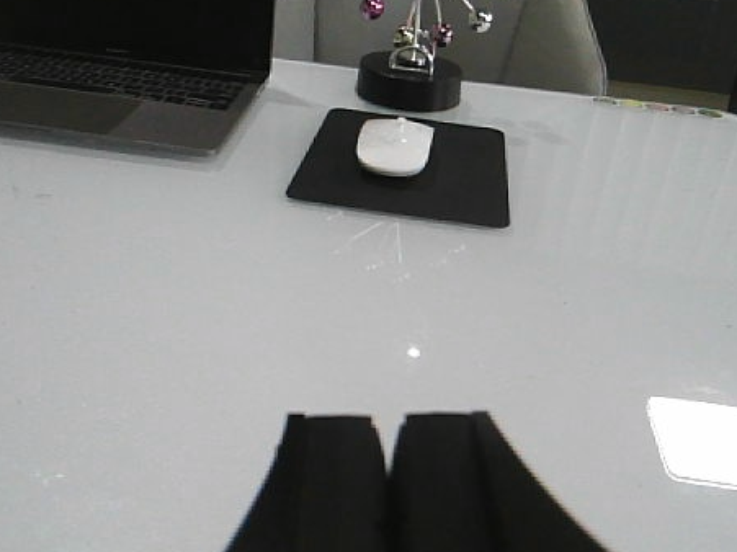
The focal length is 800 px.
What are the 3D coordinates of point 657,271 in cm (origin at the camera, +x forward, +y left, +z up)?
(53.9, -19.4, 0.3)

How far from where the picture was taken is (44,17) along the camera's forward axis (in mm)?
794

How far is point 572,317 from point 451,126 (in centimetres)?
31.8

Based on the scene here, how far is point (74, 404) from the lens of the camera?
1.218ft

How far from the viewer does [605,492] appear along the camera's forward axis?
35.5cm

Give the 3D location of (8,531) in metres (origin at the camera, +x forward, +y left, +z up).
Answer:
(0.308, 0.135, -0.096)

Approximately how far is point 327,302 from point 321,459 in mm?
364

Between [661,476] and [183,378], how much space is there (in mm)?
228

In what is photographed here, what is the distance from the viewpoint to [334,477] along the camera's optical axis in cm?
9.8

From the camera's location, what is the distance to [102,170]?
0.59 m

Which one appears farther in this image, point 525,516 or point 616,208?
point 616,208

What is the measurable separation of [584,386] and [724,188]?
347mm

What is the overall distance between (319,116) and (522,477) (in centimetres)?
66.7

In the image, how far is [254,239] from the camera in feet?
1.71

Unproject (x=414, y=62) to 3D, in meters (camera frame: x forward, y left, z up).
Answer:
(0.786, -0.045, 0.210)

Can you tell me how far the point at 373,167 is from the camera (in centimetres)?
60.8

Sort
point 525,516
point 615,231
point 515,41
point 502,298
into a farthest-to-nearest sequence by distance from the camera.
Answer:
point 515,41 > point 615,231 > point 502,298 > point 525,516

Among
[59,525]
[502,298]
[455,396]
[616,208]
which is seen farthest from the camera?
[616,208]

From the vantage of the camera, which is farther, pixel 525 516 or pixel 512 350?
pixel 512 350

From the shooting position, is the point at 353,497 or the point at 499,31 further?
the point at 499,31

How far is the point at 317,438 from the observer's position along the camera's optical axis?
10.7cm

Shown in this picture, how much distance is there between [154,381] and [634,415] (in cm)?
23.7

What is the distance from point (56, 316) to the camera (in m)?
0.43
